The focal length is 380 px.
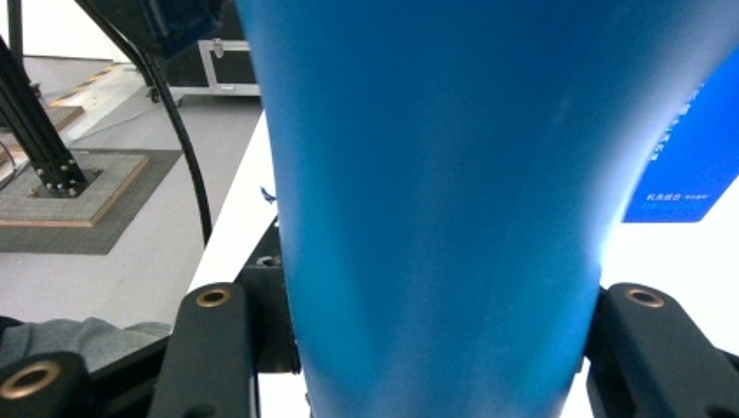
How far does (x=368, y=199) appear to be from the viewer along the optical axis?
4.8 cm

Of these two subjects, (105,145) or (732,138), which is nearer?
(732,138)

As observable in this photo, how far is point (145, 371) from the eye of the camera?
0.068 metres

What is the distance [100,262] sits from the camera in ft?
3.719

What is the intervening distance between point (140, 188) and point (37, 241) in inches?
13.42

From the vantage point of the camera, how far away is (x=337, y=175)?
0.047 metres

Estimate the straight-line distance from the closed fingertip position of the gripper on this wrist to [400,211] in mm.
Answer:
66

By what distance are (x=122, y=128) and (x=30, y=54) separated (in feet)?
4.099

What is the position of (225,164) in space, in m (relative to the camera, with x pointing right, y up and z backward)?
(-0.579, 0.178, -1.530)

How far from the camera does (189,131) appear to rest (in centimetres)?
174.3

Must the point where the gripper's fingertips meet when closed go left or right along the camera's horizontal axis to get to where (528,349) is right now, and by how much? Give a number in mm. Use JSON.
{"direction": "right", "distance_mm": 17}

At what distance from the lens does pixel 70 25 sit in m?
2.214

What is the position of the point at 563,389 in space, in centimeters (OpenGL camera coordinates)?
(3.7, -3.5, -7.2)

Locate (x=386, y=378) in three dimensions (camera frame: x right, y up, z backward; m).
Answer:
(0.003, -0.029, -0.063)

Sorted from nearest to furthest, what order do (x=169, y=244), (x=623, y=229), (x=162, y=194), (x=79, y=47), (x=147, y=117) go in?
(x=623, y=229)
(x=169, y=244)
(x=162, y=194)
(x=147, y=117)
(x=79, y=47)

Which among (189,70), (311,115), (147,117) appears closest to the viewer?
(311,115)

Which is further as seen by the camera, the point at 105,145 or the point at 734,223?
the point at 105,145

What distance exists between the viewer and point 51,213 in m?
1.249

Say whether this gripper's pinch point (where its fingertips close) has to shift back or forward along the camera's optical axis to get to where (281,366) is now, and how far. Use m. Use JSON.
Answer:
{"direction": "back", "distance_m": 0.032}

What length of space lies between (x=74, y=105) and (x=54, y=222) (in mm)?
988

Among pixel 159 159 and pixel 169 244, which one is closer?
pixel 169 244

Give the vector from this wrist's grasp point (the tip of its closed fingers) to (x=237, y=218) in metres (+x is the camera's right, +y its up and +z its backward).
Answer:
(-0.112, -0.001, -0.186)

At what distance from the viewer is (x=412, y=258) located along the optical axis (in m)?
0.050

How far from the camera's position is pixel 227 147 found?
5.357ft

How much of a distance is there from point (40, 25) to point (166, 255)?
6.842 feet

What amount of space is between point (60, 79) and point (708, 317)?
9.496 feet

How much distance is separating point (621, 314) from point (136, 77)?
266.2 cm
